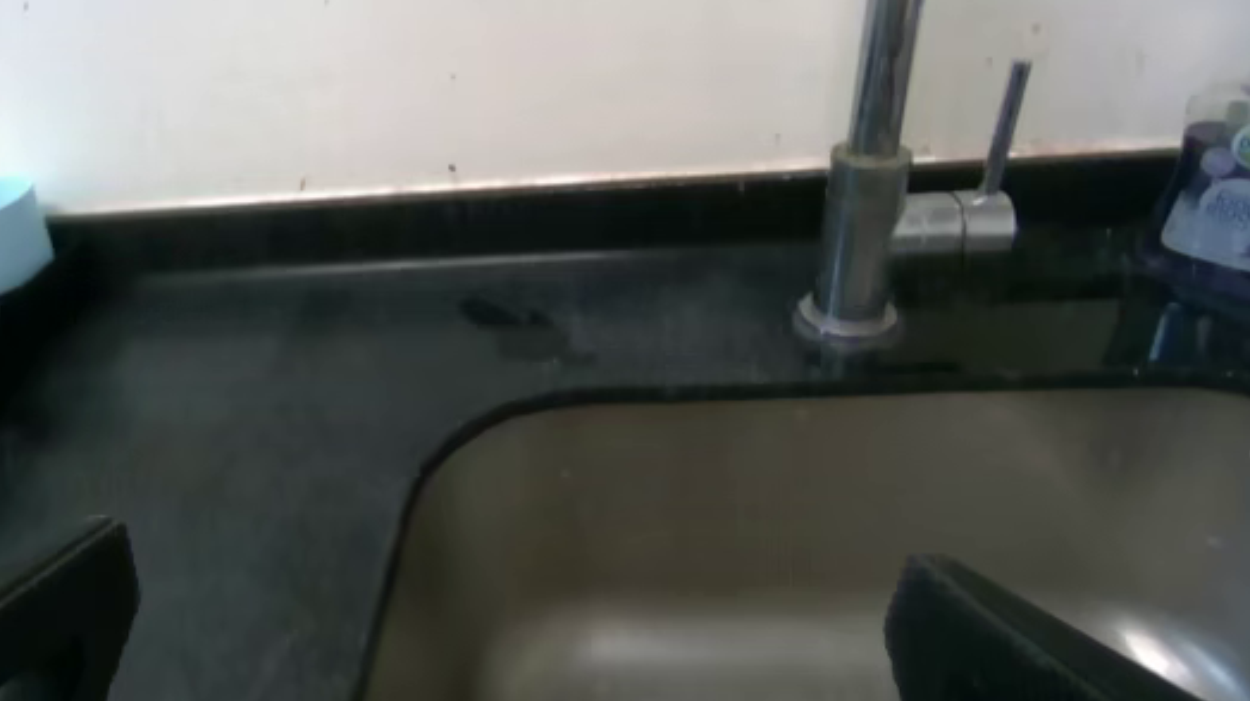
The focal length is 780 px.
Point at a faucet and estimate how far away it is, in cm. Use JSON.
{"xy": [883, 222], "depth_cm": 37.2}
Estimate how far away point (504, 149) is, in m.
0.491
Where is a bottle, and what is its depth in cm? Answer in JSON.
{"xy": [1213, 237], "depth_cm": 40.3}
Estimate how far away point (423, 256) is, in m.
0.517
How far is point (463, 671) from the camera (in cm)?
38.2
